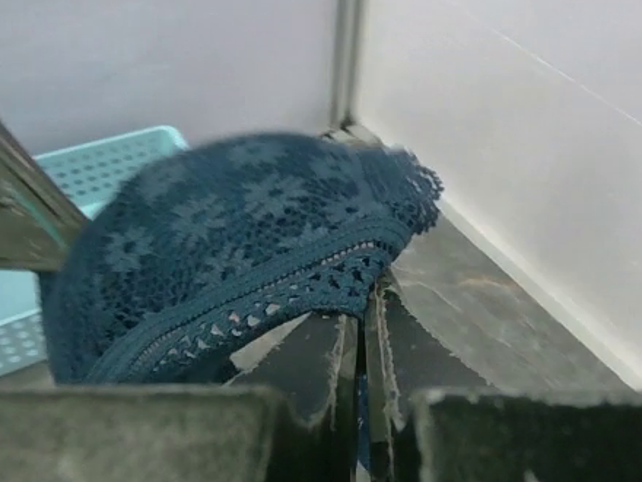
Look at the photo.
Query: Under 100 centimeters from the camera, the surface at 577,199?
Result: yes
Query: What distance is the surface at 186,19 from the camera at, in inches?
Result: 27.9
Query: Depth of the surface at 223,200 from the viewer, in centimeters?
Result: 12.7
